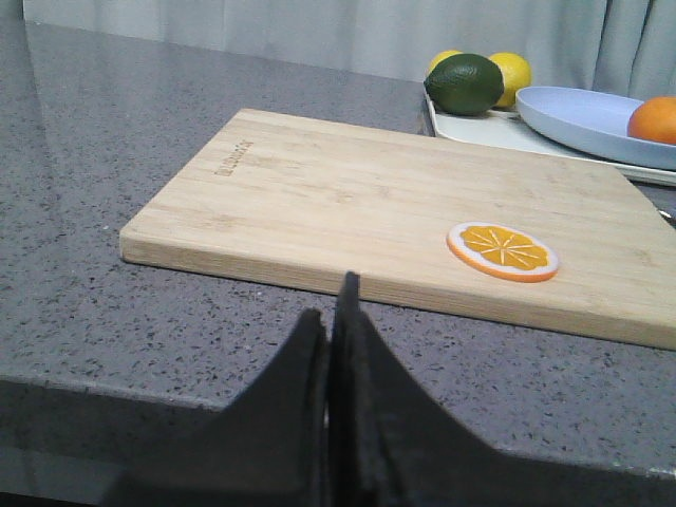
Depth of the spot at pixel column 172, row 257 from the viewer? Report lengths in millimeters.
253

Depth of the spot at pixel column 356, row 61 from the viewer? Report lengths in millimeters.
754

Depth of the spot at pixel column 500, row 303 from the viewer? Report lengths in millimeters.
248

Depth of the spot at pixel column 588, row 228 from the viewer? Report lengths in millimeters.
329

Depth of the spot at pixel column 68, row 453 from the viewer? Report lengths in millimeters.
196

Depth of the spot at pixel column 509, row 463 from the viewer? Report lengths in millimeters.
65

